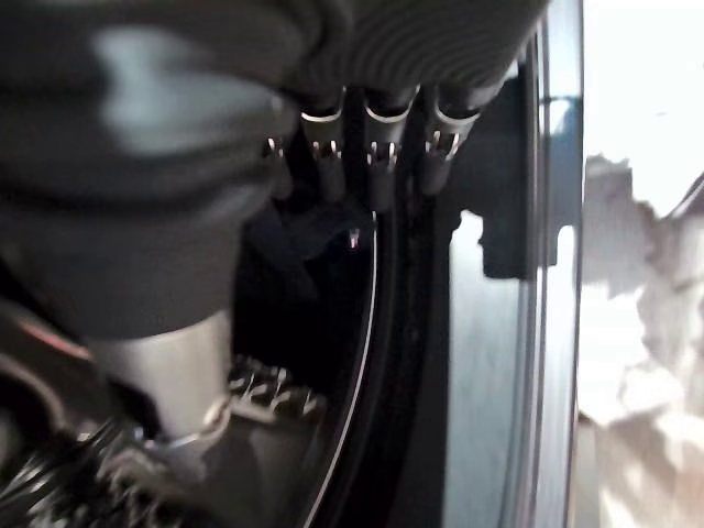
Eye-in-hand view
Q1. Depth estimate for the point at column 220, row 51, please.
A1. 44 millimetres.

Q2. I'd like the distance from the camera to the point at column 107, row 318.
A2. 62 millimetres.

Q3. Judging by depth only, is the point at column 498, row 251 nearer to the viewer than the point at column 447, row 50?
A3. Nope.

Q4. What's the distance to the point at column 358, row 415 from the camera position?
A4. 166 millimetres.

Q5. Can you measure the point at column 220, row 51 to the point at column 417, row 347?
A5. 142 millimetres.

Q6. What is the direct line distance between the point at column 358, row 415 and the point at column 433, row 47?
A6. 149 millimetres.

Q7. Range to the point at column 417, row 347?
A7. 161 millimetres.

